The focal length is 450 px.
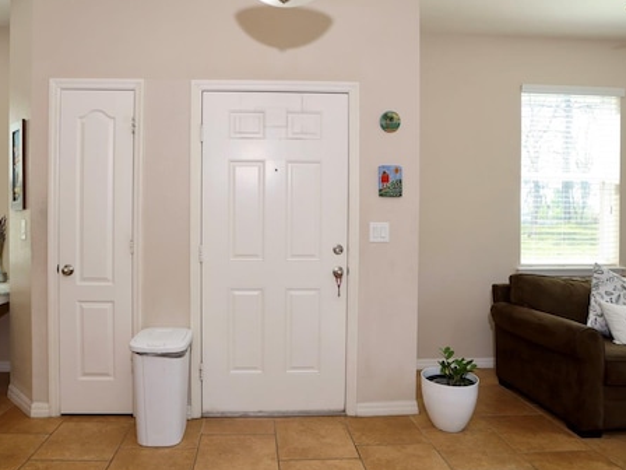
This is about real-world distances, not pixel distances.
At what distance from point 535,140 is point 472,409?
8.06 ft

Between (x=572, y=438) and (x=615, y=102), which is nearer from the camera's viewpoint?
(x=572, y=438)

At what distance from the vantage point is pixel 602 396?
284 centimetres

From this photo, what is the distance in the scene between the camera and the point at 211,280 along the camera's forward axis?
9.62 feet

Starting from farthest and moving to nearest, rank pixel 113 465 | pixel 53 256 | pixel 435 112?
1. pixel 435 112
2. pixel 53 256
3. pixel 113 465

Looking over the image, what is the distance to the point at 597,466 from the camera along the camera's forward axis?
2547mm

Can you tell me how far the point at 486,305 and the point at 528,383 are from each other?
2.77ft

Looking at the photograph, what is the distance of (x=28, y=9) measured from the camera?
9.21 feet

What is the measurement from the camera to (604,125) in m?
4.20

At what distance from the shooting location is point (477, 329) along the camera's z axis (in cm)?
406

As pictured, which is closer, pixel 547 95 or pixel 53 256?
pixel 53 256

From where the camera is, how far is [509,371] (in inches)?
142

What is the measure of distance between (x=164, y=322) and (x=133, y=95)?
1498 mm

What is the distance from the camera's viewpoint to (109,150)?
2836mm

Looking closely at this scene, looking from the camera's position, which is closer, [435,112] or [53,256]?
[53,256]

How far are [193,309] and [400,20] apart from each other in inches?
92.9

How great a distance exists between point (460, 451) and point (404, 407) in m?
0.51

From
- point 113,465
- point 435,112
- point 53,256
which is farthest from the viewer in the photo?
point 435,112

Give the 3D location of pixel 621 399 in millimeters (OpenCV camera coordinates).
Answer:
(1824, 978, 2879)

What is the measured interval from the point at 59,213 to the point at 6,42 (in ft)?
6.04

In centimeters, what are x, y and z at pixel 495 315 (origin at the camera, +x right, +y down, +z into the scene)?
(142, 63, 370)

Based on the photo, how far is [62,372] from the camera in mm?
2837

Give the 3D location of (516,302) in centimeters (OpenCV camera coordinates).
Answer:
(158, 53, 369)
